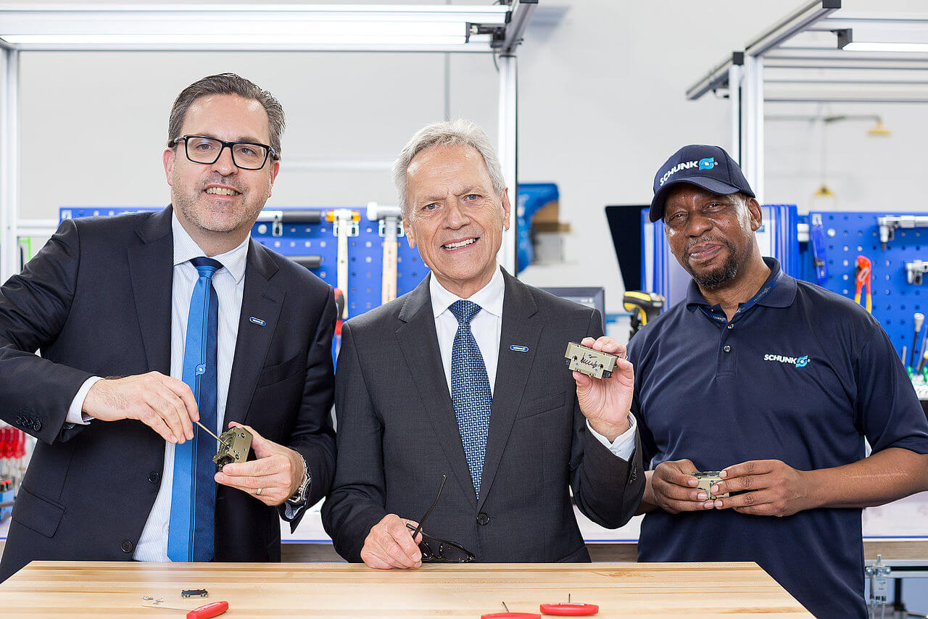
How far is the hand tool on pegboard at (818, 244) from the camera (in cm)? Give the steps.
Edges: (815, 213), (821, 285)
Real size across the line of sight ~ 28.1 cm
Size in the image = sqrt((821 - 815)**2 + (285 - 213)**2) = 72 px
Focal length ~ 740 px
Distance from the camera = focal length * real size / size in the image = 740 * 28.1 / 72 = 288.8 cm
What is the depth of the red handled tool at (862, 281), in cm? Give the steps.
Edges: (866, 257), (867, 311)
Real size across the line of sight ~ 21.0 cm
Size in the image = sqrt((867 - 866)**2 + (311 - 257)**2) = 54 px
Distance from the camera = focal length * real size / size in the image = 740 * 21.0 / 54 = 287.8 cm
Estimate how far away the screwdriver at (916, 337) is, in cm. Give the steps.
Edges: (922, 313), (917, 372)
Real size across the line of sight ~ 23.2 cm
Size in the image = sqrt((922 - 917)**2 + (372 - 313)**2) = 59 px
Distance from the camera = focal length * real size / size in the image = 740 * 23.2 / 59 = 291.0 cm
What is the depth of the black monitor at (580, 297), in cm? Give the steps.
Edges: (540, 287), (604, 332)
Real size across the line of sight ~ 29.7 cm
Size in the image = sqrt((604 - 540)**2 + (332 - 287)**2) = 78 px
Distance from the camera = focal length * real size / size in the image = 740 * 29.7 / 78 = 281.8 cm
